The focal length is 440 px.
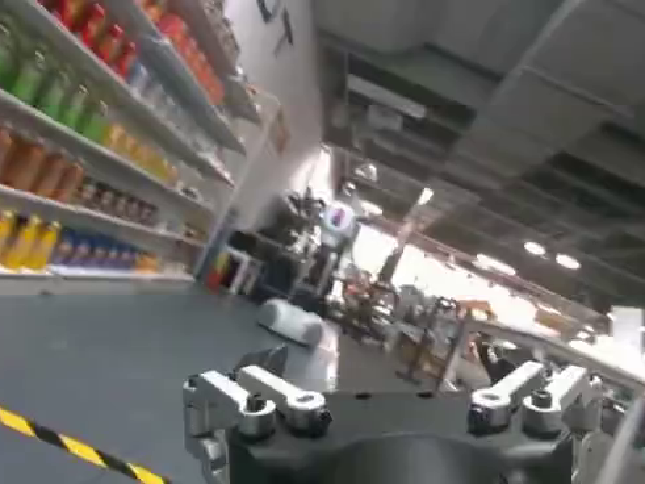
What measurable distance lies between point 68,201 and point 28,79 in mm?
705

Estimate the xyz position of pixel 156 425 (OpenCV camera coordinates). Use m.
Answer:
(-0.520, 0.581, 1.419)

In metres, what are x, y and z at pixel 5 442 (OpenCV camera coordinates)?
(-0.717, 0.457, 1.053)

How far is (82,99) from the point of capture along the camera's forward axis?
6.634 ft

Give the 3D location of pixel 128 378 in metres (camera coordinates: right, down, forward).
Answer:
(-0.733, 0.517, 1.717)

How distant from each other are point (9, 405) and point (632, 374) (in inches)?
87.28

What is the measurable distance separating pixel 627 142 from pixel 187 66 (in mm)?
4336

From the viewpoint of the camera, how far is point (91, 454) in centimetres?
112.4

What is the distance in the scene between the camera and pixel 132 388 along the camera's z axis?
1.628 m

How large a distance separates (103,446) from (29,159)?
1.298m

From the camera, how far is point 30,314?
1997mm

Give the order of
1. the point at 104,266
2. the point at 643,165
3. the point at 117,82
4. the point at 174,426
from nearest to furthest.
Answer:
the point at 174,426 → the point at 117,82 → the point at 104,266 → the point at 643,165

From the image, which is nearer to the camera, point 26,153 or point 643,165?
point 26,153

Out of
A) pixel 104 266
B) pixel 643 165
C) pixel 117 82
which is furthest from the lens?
pixel 643 165

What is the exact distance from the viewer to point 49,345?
5.675 ft

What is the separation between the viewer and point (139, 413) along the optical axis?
144.6 cm

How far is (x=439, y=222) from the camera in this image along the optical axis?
7.165 m

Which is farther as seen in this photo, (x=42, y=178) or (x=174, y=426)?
(x=42, y=178)

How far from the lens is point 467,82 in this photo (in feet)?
15.461

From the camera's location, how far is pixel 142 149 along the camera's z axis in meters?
2.851

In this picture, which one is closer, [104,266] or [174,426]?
[174,426]

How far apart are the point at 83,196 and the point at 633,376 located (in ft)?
9.177

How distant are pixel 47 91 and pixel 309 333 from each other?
2.896 meters
